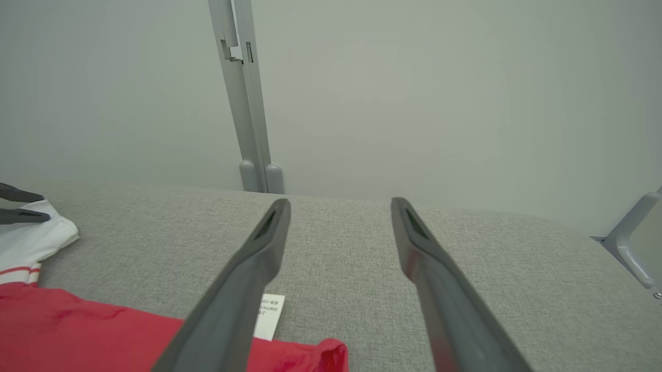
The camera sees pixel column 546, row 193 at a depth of 58.6 centimeters.
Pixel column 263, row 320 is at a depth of 18.2 centimeters.
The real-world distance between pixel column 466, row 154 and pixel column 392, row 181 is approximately 16.8 centimeters.
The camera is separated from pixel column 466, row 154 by 55.0 centimeters.
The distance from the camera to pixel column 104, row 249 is 23.8 centimeters.
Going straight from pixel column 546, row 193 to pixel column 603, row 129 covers 16.8 centimeters.
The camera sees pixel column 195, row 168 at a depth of 66.5 centimeters.
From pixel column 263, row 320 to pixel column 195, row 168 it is 59.1 centimeters.
